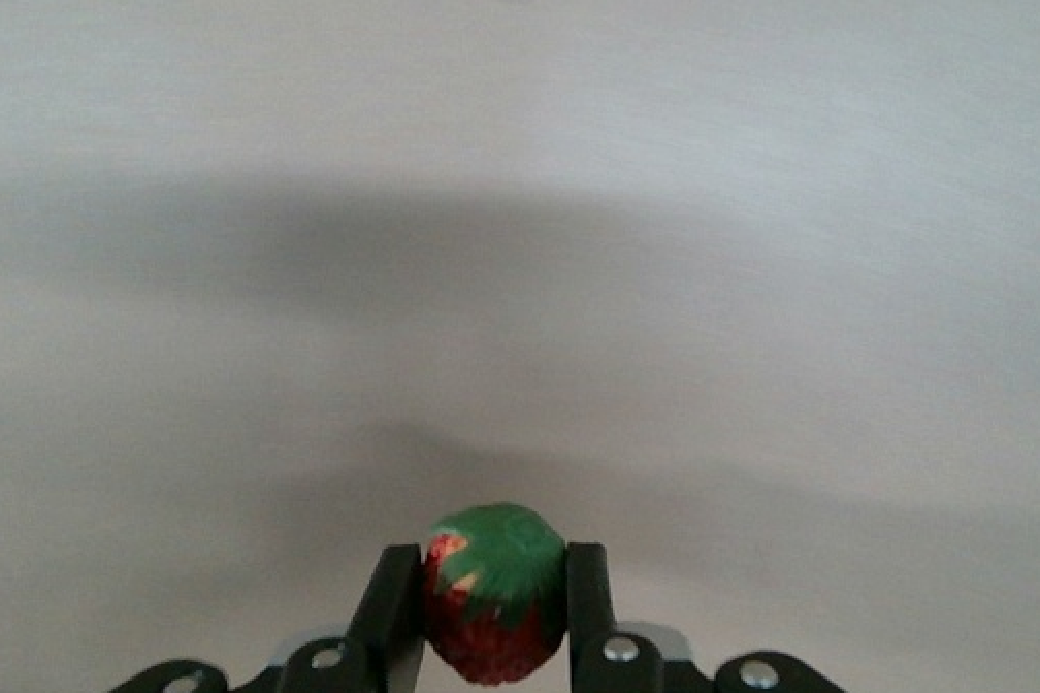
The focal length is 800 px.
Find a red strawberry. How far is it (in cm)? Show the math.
Pixel: (492, 572)
Edges: (494, 506), (494, 683)
Apparent span = 683 - 506 = 177 px
Real span ≈ 3.1 cm
Distance = focal length * real span / apparent span = 800 * 3.1 / 177 = 14.0 cm
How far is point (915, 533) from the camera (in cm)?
21.3
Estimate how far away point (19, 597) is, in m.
0.234
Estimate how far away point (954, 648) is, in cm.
21.6
